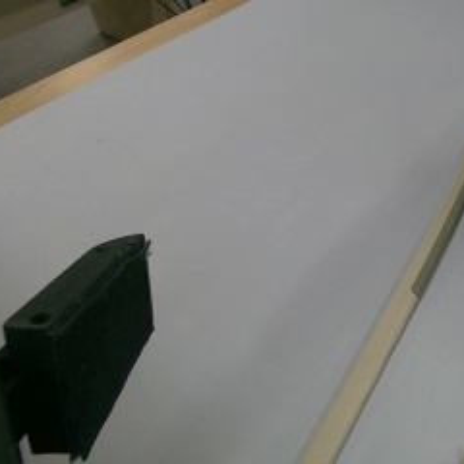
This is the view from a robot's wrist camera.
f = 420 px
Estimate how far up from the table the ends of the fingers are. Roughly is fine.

The tips are 117 mm up.

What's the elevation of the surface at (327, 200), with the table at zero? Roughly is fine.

It's 0 mm up.

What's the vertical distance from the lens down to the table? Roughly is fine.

It's 208 mm up.

